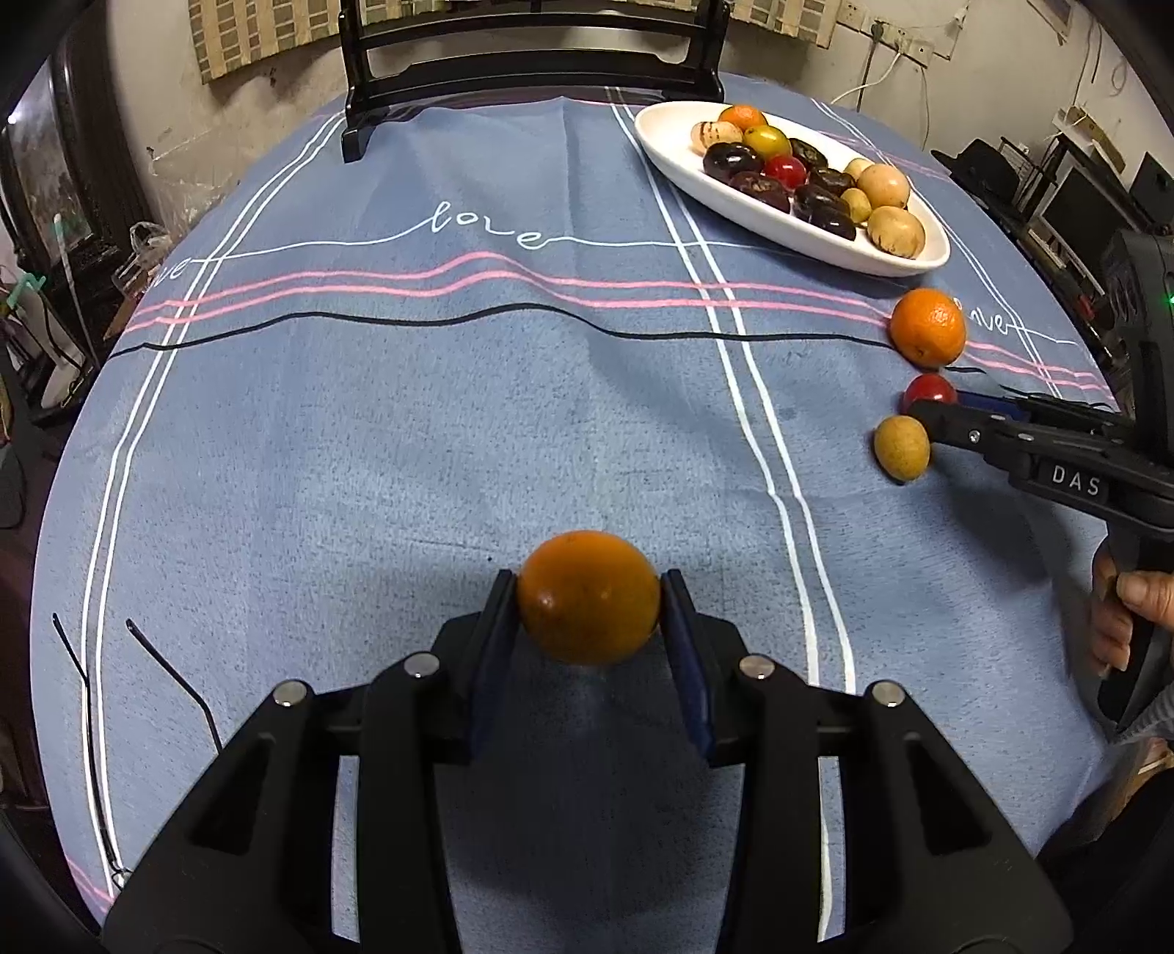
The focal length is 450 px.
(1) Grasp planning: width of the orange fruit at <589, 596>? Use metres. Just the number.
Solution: 0.036
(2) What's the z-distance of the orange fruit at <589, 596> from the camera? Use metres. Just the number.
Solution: 0.102
